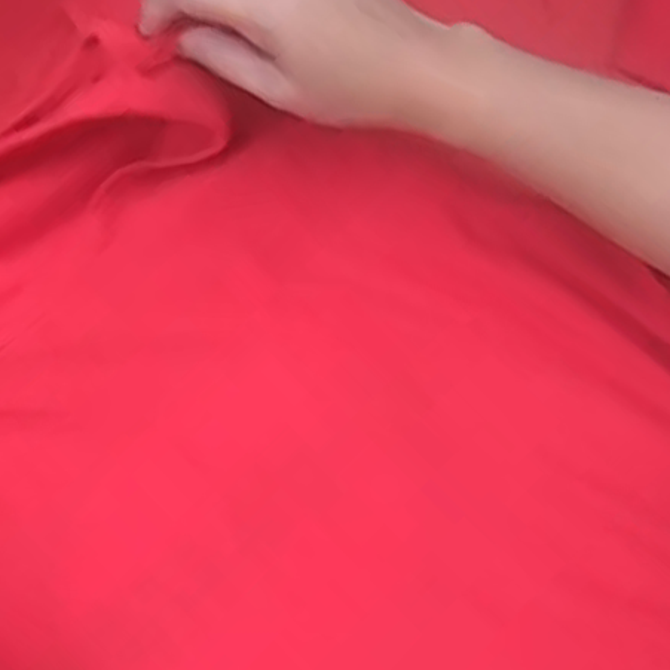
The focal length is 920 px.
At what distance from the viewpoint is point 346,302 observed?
1.489ft

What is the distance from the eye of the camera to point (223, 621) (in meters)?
0.422

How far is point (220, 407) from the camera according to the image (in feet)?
1.456

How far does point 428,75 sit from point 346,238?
104mm

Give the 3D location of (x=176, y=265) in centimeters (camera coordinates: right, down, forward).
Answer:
(-7.8, -3.5, 45.0)

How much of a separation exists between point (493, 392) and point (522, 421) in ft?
0.061

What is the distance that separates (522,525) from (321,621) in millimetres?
102

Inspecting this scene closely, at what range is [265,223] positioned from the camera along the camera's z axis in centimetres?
45.6

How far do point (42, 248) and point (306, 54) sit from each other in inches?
6.37

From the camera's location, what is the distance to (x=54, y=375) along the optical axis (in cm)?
43.2

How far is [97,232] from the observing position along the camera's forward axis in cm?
44.5

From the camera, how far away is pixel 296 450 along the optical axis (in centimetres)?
44.3

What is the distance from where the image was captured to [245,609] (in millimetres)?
426

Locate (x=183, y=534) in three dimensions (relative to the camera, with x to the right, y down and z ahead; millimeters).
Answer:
(-70, 91, 430)

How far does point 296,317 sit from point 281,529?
10.1 centimetres

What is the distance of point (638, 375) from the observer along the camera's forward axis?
440 millimetres

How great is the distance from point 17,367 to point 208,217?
115mm

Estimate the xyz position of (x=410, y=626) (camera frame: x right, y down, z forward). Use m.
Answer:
(0.035, 0.133, 0.427)
